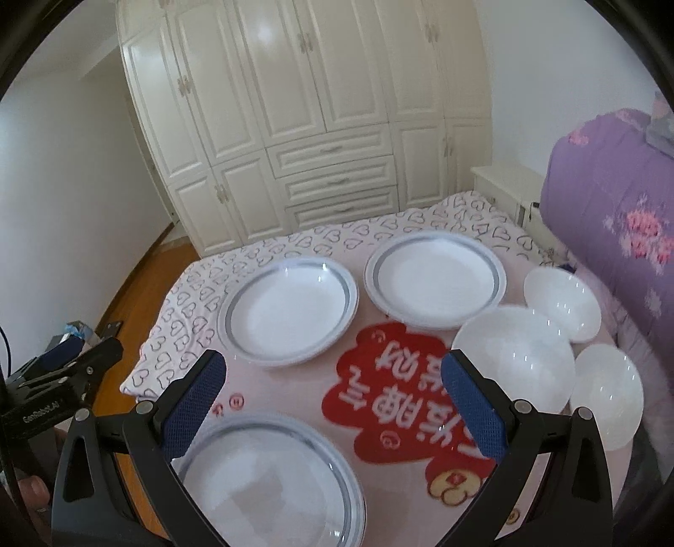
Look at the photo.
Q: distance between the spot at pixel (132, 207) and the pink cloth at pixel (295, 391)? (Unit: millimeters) 3044
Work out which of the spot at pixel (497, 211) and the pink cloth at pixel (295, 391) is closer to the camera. pink cloth at pixel (295, 391)
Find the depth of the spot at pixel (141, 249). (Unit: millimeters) 2307
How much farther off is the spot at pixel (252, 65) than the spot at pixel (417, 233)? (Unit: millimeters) 689
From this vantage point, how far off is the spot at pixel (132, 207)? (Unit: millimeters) 2194
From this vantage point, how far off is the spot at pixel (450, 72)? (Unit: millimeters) 1178
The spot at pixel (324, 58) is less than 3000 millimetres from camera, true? Yep
